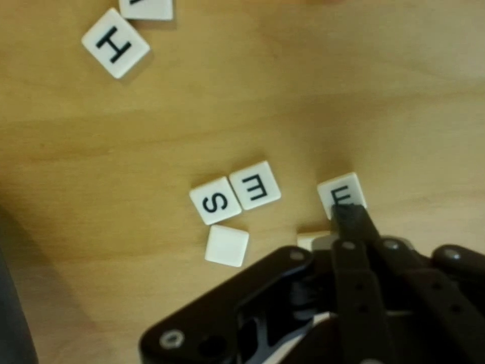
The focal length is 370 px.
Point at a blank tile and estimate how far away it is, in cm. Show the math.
Position in the image: (227, 246)
Edges: (207, 241), (246, 250)
Size in pixels = sqrt((246 - 207)**2 + (250 - 241)**2) = 40 px
Real size ~ 1.9 cm
Depth = focal length * real size / size in pixels = 370 * 1.9 / 40 = 17.6 cm
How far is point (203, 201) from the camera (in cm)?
16.9
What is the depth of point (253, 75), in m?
0.152
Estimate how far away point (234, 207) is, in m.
0.171
